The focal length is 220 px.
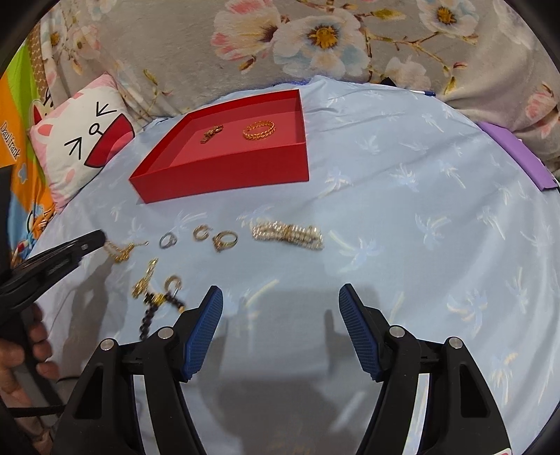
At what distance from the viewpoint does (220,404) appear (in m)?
0.110

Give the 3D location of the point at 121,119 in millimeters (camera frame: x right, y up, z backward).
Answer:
(-473, 341, -441)

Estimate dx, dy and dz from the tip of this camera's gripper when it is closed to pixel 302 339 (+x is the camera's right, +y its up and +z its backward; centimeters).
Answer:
(1.3, -3.4, -0.6)

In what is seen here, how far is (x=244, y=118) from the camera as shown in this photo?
396 mm

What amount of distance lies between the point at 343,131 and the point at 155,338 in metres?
0.341

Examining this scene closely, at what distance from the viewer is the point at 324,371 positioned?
0.387ft

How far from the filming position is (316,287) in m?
0.159

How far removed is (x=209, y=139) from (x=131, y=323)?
0.338m

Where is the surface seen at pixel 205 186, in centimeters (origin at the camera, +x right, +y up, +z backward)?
(-9.2, 6.0, -24.9)

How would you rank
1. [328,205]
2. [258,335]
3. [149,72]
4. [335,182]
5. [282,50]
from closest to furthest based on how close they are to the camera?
[258,335], [328,205], [335,182], [282,50], [149,72]

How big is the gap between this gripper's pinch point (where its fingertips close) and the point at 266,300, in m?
0.034

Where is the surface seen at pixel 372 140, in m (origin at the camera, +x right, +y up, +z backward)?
(0.136, 0.141, -0.281)

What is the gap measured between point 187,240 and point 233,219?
53 millimetres

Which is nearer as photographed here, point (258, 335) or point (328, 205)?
point (258, 335)

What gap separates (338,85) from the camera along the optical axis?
1.255ft

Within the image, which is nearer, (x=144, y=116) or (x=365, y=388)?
(x=365, y=388)

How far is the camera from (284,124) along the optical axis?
350 mm

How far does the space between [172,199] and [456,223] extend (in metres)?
0.345

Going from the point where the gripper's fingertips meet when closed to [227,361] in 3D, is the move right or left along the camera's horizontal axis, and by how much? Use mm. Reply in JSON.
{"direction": "left", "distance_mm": 39}

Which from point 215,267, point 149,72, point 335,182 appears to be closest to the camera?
point 215,267

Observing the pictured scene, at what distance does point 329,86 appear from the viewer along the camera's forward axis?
37.5 centimetres

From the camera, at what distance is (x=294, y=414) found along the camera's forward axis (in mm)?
101

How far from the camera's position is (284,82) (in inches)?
17.88

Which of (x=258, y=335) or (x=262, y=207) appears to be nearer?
(x=258, y=335)

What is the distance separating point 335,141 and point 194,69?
0.451m

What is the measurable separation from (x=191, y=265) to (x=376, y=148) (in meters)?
0.278

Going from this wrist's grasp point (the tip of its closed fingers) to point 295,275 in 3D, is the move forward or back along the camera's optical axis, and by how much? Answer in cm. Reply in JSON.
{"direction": "forward", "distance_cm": 4.0}
